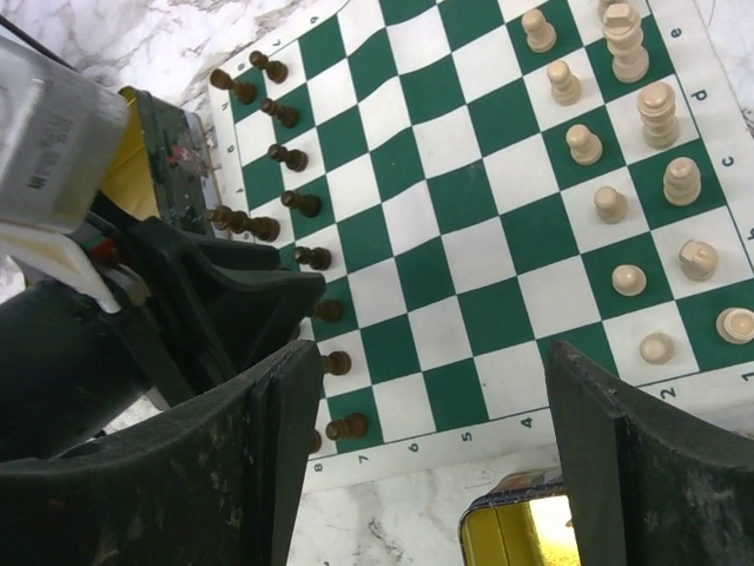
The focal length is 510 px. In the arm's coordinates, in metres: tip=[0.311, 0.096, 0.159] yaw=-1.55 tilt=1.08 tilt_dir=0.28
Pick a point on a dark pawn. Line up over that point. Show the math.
Dark pawn: pixel (298, 201)
Spot straight below the gripper: (556, 356)
Offset right in the image ≈ -0.162 m
Offset up in the image ≈ 0.102 m
Image right, in the arm's axes = (cos(yaw), sin(yaw)) = (cos(-1.55), sin(-1.55)) = (0.021, -1.000)
Image up, in the arm's axes = (-sin(yaw), cos(yaw)) = (1.000, 0.021)
Move = offset right × image right + offset up × image up = -0.162 × (0.021, -1.000) + 0.102 × (1.000, 0.021) = (0.099, 0.164) m
New position = tip + move = (0.311, 0.096) + (0.099, 0.164) = (0.410, 0.260) m
Distance to move = √(0.099² + 0.164²) = 0.192 m
Already lined up (within 0.02 m)? 0.192 ≥ 0.02, so no
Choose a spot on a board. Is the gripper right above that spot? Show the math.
Board: pixel (473, 244)
Spot straight below the gripper: (556, 356)
Offset right in the image ≈ -0.047 m
Offset up in the image ≈ 0.065 m
Image right, in the arm's axes = (cos(yaw), sin(yaw)) = (cos(-1.55), sin(-1.55)) = (0.021, -1.000)
Image up, in the arm's axes = (-sin(yaw), cos(yaw)) = (1.000, 0.021)
Move = offset right × image right + offset up × image up = -0.047 × (0.021, -1.000) + 0.065 × (1.000, 0.021) = (0.064, 0.048) m
New position = tip + move = (0.311, 0.096) + (0.064, 0.048) = (0.375, 0.144) m
Distance to move = √(0.064² + 0.048²) = 0.080 m
Lined up (within 0.02 m)? 0.080 ≥ 0.02, so no
